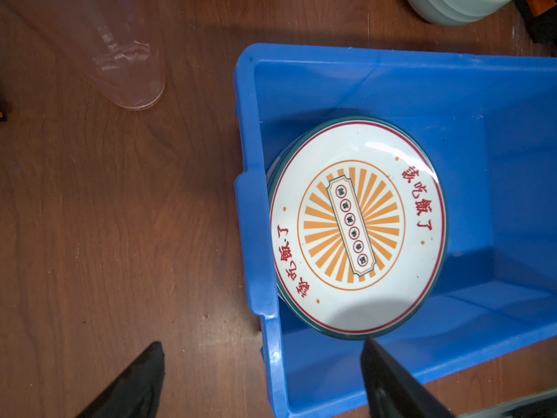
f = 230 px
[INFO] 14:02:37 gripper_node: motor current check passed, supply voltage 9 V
[request] which one closer to camera, the sunburst plate located at [355, 224] or the spot at [538, 138]?
[reply] the sunburst plate located at [355, 224]
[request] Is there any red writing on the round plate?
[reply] Yes, there are red characters near its edge.
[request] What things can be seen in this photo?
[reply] There is a blue bin, a round patterned plate, a clear cup, part of a pale green item, and dark gripper fingers on a brown surface.
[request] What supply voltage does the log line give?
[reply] 9 V
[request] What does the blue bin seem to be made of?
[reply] It seems to be made of plastic.
